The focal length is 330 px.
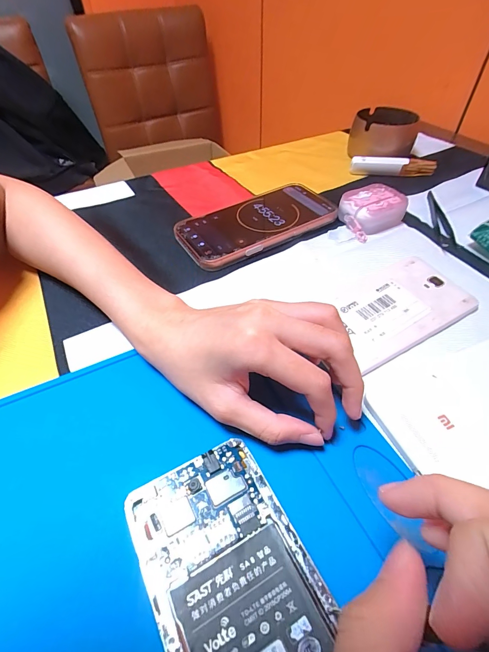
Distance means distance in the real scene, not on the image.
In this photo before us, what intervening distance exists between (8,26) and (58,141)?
313 millimetres

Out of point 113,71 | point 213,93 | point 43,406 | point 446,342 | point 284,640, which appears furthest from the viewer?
point 213,93

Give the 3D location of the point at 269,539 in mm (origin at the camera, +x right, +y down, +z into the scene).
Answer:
(12, 104, 160)

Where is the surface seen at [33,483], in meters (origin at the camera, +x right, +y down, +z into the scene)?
(-0.123, 0.092, 0.190)

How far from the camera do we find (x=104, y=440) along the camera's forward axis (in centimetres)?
20.7

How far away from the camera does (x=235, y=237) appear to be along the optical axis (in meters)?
0.325

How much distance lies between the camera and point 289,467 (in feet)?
0.617

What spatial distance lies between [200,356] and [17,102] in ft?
4.156

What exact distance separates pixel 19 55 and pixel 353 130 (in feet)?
3.742

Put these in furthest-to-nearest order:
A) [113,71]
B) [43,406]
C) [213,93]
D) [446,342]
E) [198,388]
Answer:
1. [213,93]
2. [113,71]
3. [446,342]
4. [43,406]
5. [198,388]

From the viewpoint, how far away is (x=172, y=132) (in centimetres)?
113.9

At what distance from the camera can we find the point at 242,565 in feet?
0.504

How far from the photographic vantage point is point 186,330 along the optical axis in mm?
200

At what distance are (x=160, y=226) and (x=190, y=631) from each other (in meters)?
0.343

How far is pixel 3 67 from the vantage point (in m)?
0.977

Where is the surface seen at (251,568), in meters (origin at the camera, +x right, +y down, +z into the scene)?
(0.003, 0.113, 0.153)

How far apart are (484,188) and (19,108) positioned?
1252 millimetres

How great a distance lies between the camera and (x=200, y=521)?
16.4cm

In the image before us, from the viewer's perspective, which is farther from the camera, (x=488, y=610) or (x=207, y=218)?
(x=207, y=218)

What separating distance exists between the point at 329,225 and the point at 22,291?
30.6cm

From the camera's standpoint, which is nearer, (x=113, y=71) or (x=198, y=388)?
(x=198, y=388)

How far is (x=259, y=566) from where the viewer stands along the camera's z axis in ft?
0.504

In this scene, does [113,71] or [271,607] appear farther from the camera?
[113,71]
